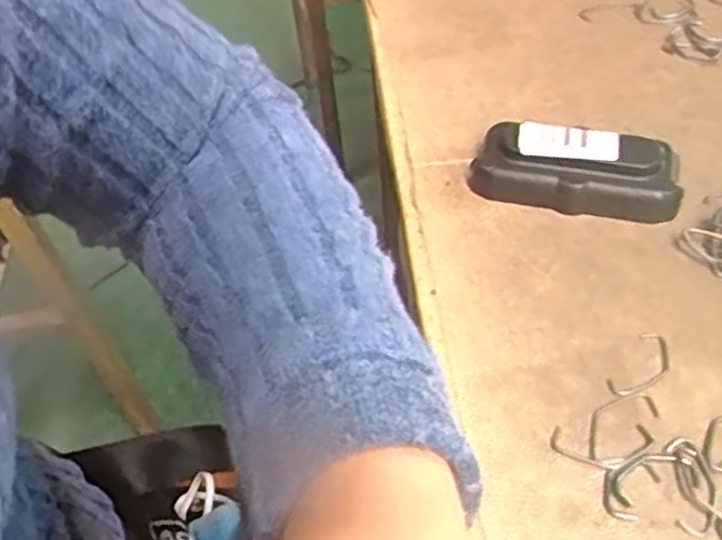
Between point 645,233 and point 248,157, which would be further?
point 645,233

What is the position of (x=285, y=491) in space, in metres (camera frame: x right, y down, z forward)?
(-0.016, 0.049, 0.159)

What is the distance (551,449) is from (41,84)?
24.0cm

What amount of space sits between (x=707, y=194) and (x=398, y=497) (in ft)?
1.065

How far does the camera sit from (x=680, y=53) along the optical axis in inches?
19.31

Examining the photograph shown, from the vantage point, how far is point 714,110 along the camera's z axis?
1.470 ft

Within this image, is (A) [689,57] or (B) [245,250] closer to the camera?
(B) [245,250]

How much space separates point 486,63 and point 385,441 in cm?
39.8

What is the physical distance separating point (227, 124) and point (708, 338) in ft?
0.800

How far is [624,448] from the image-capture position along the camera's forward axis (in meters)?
0.310

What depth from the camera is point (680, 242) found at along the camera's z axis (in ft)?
1.232

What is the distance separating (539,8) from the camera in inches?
21.17

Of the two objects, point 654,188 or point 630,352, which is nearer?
point 630,352

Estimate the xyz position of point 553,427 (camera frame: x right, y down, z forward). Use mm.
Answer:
(84, 69, 317)

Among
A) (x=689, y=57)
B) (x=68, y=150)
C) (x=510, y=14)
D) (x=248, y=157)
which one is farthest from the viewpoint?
(x=510, y=14)

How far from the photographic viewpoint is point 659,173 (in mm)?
387

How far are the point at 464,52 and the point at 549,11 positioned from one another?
0.080 m

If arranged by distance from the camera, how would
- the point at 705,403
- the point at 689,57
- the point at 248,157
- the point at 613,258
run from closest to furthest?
the point at 248,157, the point at 705,403, the point at 613,258, the point at 689,57

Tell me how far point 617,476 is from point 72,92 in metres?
0.252

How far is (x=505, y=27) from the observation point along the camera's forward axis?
1.733ft

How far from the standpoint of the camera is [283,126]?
24.9 cm

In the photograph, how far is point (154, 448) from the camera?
33.9 cm

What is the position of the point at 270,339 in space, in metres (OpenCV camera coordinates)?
(-0.024, 0.018, 0.191)
